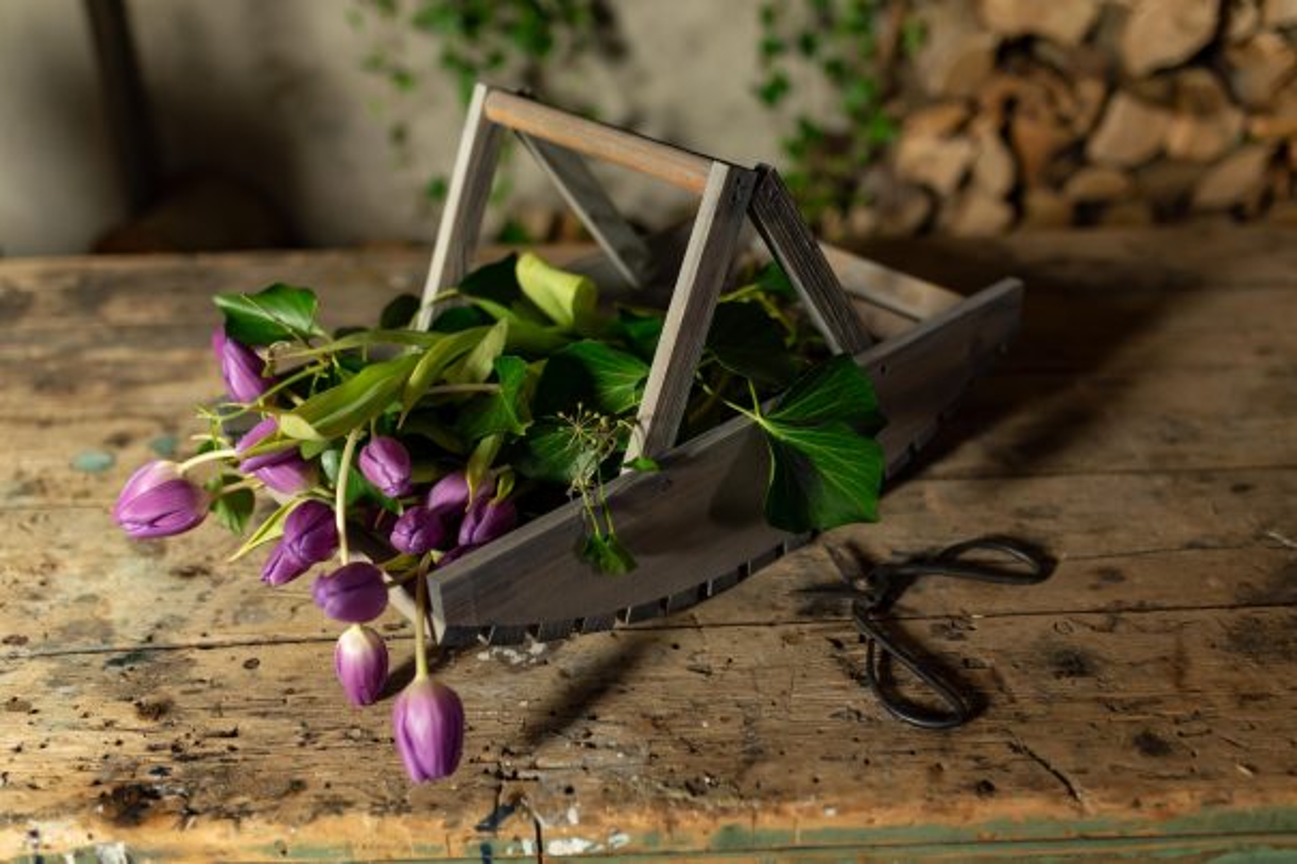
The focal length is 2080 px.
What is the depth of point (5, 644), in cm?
134.0
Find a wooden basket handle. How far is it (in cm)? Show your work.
Pixel: (599, 140)
Endpoints: (483, 101), (706, 176)
Span in pixels = √((706 - 483)² + (176 - 101)²) = 235 px
Real span ≈ 15.2 cm
Depth = focal length · real span / span in pixels = 2080 · 15.2 / 235 = 134.5 cm
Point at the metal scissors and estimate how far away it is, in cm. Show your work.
Pixel: (892, 586)
Endpoints: (865, 684), (1000, 537)
Span in pixels = √((1000 - 865)² + (684 - 537)²) = 200 px
Real span ≈ 13.2 cm
Depth = focal length · real span / span in pixels = 2080 · 13.2 / 200 = 137.3 cm
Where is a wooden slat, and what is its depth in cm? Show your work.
Pixel: (708, 494)
Endpoints: (442, 631), (1012, 331)
Span in pixels = √((1012 - 442)² + (631 - 331)²) = 644 px
Real span ≈ 41.0 cm
Depth = focal length · real span / span in pixels = 2080 · 41.0 / 644 = 132.4 cm
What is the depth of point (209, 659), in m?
1.32
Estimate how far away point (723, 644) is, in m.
1.33
